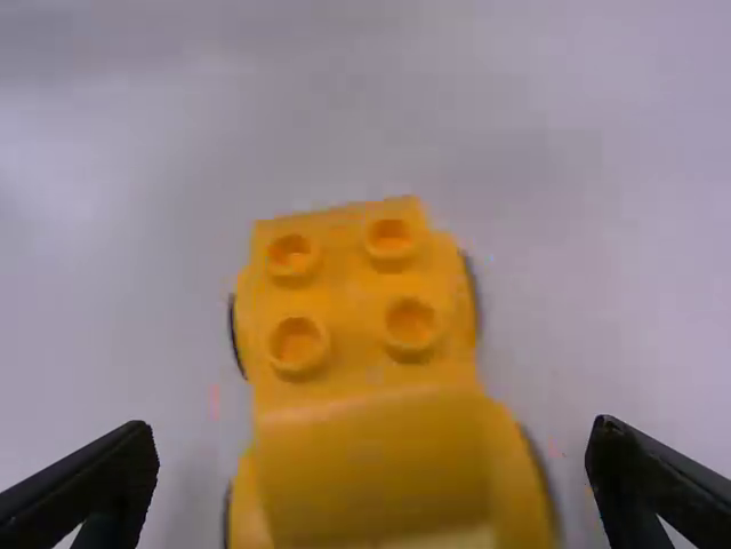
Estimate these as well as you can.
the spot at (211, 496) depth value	112 mm
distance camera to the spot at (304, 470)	66 mm
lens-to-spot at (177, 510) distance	110 mm
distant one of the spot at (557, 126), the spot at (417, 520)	the spot at (557, 126)
